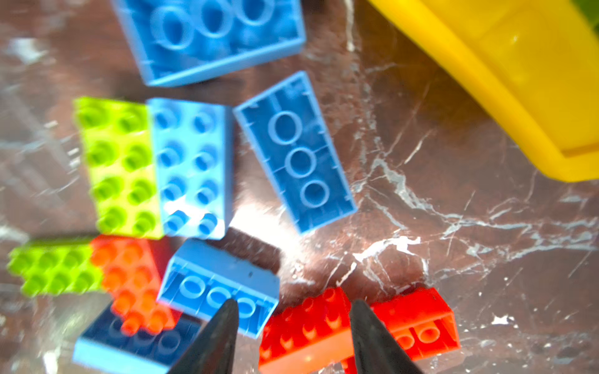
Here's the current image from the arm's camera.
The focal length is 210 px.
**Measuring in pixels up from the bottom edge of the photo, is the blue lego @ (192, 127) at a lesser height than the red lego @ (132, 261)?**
no

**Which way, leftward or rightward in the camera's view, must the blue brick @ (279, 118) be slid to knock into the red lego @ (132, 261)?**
leftward

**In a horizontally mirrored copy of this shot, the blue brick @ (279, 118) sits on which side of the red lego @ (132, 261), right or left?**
left

